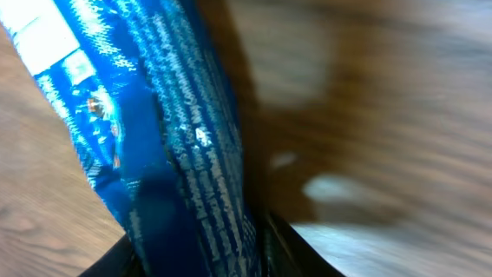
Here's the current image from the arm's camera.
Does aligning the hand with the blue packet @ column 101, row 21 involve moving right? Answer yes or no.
no

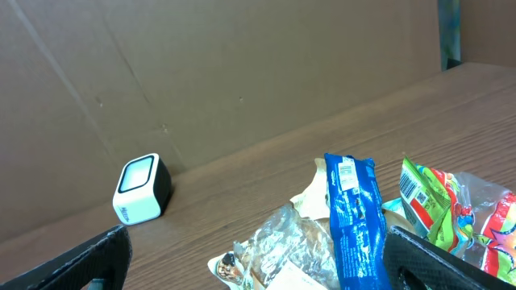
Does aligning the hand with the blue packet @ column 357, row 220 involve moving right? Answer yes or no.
yes

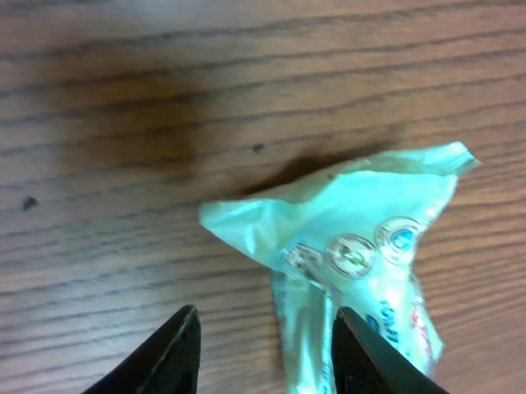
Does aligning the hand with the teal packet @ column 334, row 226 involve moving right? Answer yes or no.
yes

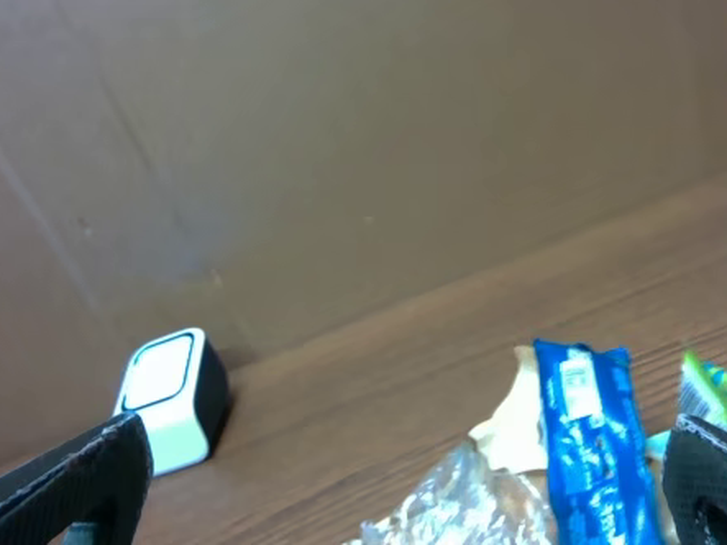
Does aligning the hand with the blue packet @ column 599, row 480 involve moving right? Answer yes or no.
yes

